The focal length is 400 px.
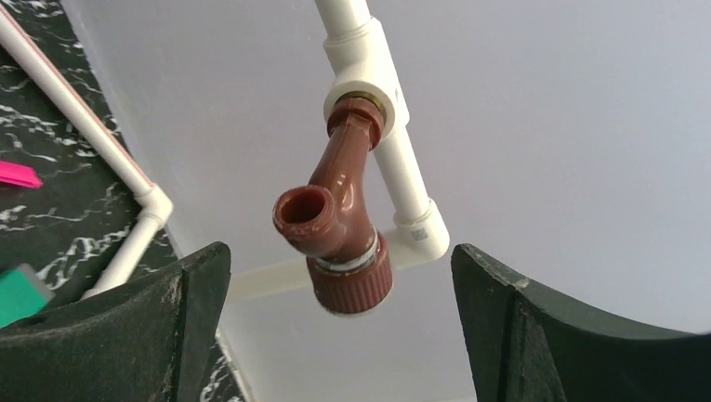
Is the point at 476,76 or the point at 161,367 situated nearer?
the point at 161,367

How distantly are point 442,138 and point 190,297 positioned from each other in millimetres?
461

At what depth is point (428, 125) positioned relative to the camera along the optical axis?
1.734 feet

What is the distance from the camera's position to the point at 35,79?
0.437 m

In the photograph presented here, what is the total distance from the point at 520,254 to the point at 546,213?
0.069 m

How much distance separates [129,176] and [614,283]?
0.675 m

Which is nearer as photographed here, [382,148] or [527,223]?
[382,148]

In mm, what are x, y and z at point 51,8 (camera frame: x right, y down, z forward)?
(-374, -237, 495)

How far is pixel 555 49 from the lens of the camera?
1.573 ft

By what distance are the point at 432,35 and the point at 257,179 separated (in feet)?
0.995

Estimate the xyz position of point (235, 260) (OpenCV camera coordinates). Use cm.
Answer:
(-18.4, 9.1, 62.1)

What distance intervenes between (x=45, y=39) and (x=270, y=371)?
1.876ft

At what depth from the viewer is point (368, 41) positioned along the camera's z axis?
0.679 ft

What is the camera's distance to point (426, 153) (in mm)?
540

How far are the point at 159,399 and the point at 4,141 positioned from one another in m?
0.440

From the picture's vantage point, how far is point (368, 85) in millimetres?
196

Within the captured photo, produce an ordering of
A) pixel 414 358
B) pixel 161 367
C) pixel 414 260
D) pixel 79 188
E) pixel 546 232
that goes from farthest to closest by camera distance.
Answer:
pixel 414 358 > pixel 546 232 > pixel 79 188 > pixel 414 260 > pixel 161 367

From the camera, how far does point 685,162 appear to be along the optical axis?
0.494 metres

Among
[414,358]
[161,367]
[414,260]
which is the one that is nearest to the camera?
[161,367]

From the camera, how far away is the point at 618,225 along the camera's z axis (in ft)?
1.745

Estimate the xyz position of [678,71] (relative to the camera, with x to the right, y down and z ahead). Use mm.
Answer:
(381, -154, 465)

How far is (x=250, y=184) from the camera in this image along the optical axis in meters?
0.581

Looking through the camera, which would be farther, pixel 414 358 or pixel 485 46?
pixel 414 358
